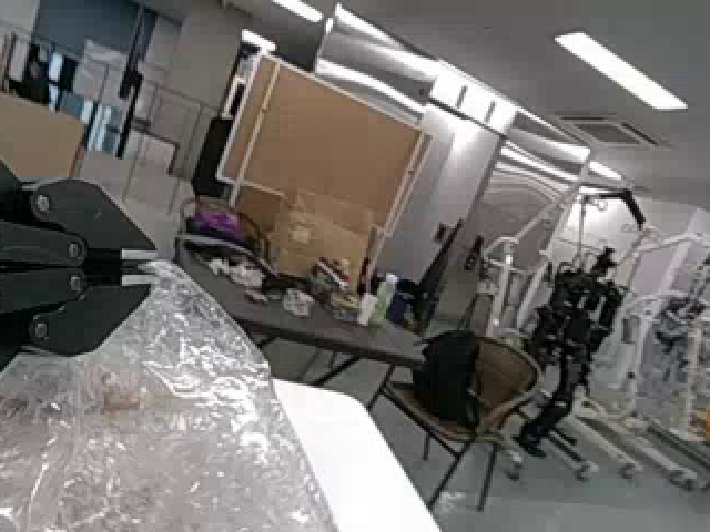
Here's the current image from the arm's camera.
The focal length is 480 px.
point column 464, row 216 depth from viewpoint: 4.78 m.
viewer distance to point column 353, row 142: 3.64 m.
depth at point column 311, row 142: 3.50 m.
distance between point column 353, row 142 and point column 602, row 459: 2.91 m.
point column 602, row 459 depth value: 3.41 m.
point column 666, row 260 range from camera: 5.66 m.
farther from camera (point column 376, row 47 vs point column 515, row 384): Point column 376, row 47.
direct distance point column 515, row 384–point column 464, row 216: 2.85 m.
